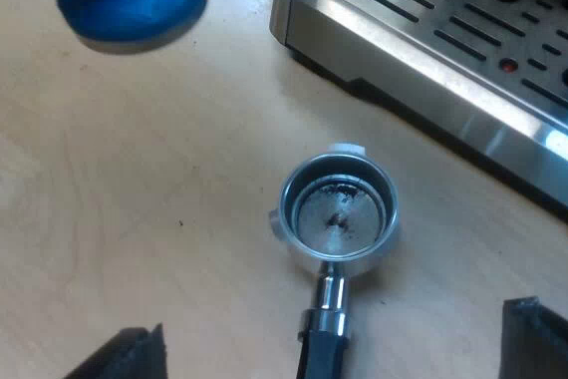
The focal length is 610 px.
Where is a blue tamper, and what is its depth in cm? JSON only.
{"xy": [131, 5], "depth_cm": 19.5}
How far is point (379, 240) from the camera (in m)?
0.287
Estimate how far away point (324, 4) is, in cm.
38.5
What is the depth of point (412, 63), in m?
0.360
